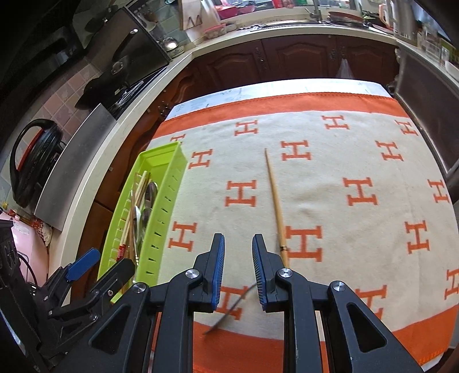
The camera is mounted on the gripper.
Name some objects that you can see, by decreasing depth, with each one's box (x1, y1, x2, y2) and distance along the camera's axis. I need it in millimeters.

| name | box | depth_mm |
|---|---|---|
| clear plastic bag | [336, 58, 355, 79] | 587 |
| green plastic basket | [98, 142, 187, 286] | 354 |
| metal spoon | [134, 205, 141, 248] | 264 |
| wooden chopstick | [121, 182, 137, 294] | 258 |
| wooden chopstick | [264, 148, 290, 268] | 195 |

